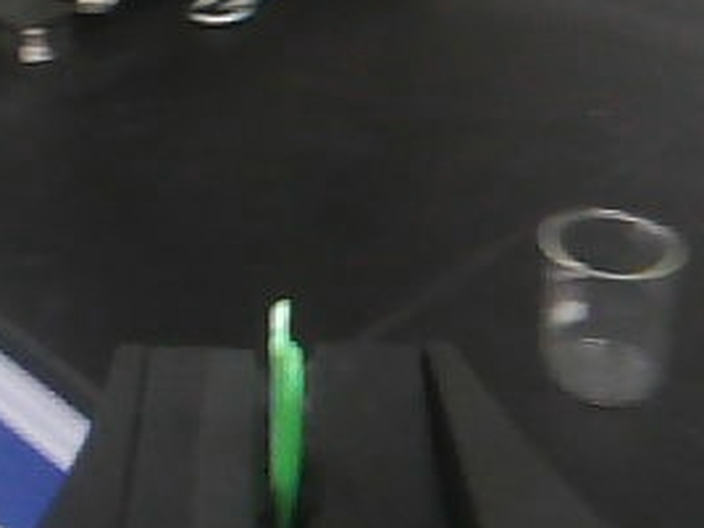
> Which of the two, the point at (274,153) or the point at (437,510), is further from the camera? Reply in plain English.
I think the point at (274,153).
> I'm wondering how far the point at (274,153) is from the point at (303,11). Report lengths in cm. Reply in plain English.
Around 22.7 cm.
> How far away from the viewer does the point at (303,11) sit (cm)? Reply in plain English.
It's roughly 97.8 cm from the lens.
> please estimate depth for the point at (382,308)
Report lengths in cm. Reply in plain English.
Estimated at 65.9 cm.
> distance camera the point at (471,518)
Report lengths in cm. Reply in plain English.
About 9.3 cm from the camera.
